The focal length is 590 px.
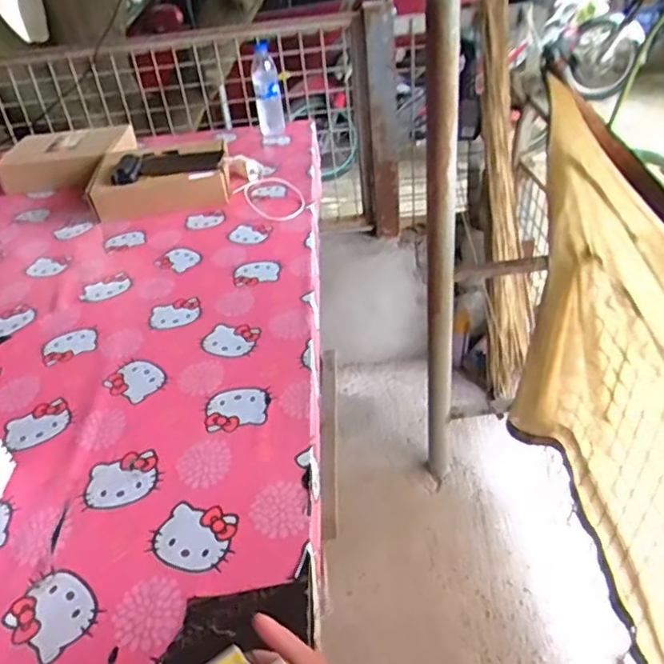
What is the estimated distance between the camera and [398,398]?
6.524 ft

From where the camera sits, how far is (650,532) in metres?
1.190

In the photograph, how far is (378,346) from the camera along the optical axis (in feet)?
6.874

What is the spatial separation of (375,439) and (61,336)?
47.28 inches

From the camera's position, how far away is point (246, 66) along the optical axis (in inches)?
63.41

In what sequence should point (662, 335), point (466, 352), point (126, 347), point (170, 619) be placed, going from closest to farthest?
point (170, 619)
point (126, 347)
point (662, 335)
point (466, 352)

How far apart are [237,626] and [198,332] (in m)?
0.462

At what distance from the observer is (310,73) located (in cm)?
166.8

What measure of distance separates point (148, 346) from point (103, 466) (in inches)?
8.92

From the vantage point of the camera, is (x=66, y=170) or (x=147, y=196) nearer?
(x=147, y=196)

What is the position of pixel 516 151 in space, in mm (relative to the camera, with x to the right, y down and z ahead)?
(551, -539, 1764)

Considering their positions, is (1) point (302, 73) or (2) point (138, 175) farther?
(1) point (302, 73)

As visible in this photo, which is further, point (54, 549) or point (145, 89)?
point (145, 89)

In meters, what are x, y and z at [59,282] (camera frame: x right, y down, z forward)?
(-0.486, -0.088, 1.053)

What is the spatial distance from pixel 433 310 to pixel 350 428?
64.5cm

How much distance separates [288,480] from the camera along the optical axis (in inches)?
25.41

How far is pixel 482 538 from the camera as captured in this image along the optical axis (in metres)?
1.619

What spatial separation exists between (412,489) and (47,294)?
113.0cm

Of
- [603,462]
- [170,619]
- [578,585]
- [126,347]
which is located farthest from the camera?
[578,585]

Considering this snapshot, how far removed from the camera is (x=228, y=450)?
689 mm

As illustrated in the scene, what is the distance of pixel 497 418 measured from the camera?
1.873 m

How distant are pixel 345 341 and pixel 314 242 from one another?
1054 millimetres

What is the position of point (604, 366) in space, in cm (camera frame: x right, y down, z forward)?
(63.2, 8.1, 136.8)
